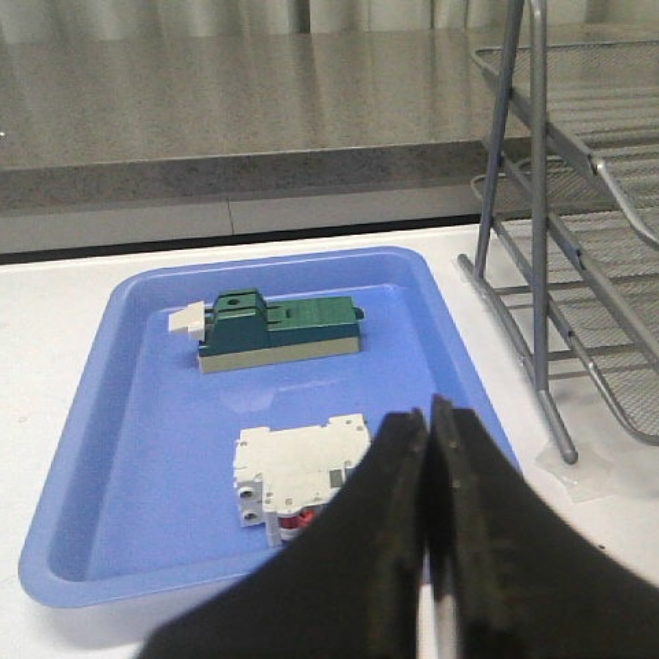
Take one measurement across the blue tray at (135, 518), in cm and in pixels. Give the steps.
Actual size ~ 28.6 cm
Edges: (45, 485), (449, 317)
Apparent size = sqrt((449 - 45)**2 + (485 - 317)**2) = 438 px
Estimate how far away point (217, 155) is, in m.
0.652
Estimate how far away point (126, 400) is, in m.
0.483
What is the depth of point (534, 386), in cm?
47.3
